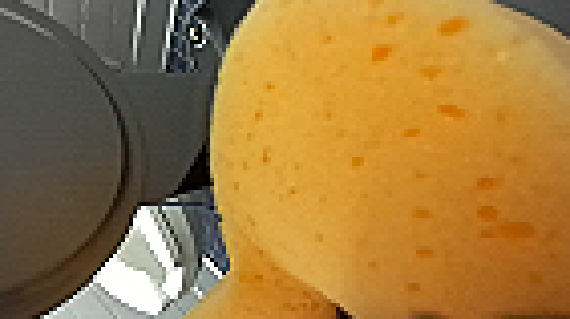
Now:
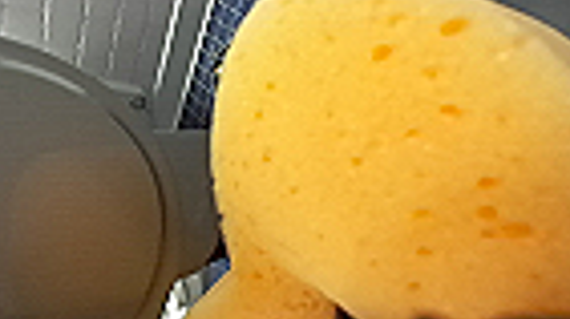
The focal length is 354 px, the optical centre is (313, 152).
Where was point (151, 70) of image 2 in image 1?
[127, 41]
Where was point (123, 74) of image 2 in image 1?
[98, 46]
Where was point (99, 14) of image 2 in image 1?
out of view
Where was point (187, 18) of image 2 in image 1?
out of view
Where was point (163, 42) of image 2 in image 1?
[136, 10]
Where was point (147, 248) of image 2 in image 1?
[113, 159]
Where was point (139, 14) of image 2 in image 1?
out of view
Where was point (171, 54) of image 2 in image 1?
[145, 23]
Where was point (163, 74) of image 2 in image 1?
[139, 45]
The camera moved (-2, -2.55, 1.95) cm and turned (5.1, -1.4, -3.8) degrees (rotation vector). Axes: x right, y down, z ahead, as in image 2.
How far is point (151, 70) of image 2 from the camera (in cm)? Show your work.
Same point in image 1: (127, 41)
Lens distortion: small
Corrected for the turn = (127, 41) rotated by (-5.1, 1.4, 3.8) degrees = (149, 65)
Parallax in y = 65 − 70 = -5 px, too small to triangulate
Depth by eye ≈ 121.2 cm
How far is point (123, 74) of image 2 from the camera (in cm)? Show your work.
Same point in image 1: (98, 46)
Lens distortion: small
Corrected for the turn = (98, 46) rotated by (-5.1, 1.4, 3.8) degrees = (121, 68)
Parallax in y = 68 − 74 = -6 px, too small to triangulate
Depth by eye ≈ 113.7 cm
